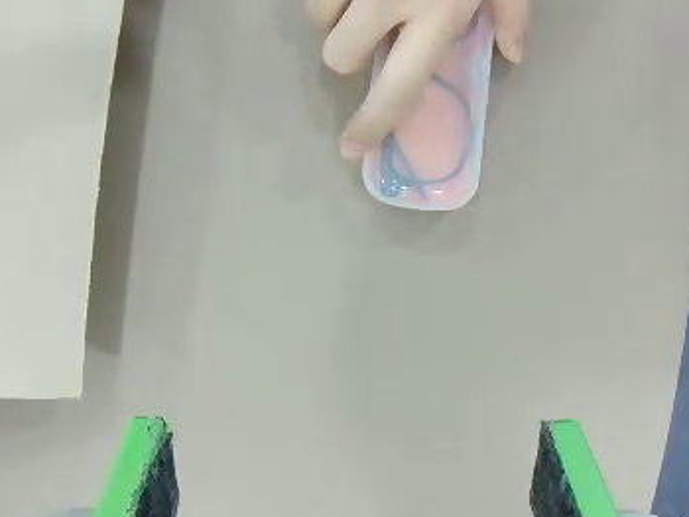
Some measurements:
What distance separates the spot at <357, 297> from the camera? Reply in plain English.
The camera is 38.2 cm from the spot at <357, 297>.
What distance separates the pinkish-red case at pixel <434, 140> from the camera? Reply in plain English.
The camera is 36.1 cm from the pinkish-red case at pixel <434, 140>.
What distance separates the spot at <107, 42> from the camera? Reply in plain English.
The camera is 32.4 cm from the spot at <107, 42>.
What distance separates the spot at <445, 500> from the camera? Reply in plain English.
The camera is 39.3 cm from the spot at <445, 500>.
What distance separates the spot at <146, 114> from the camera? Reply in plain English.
The camera is 36.9 cm from the spot at <146, 114>.
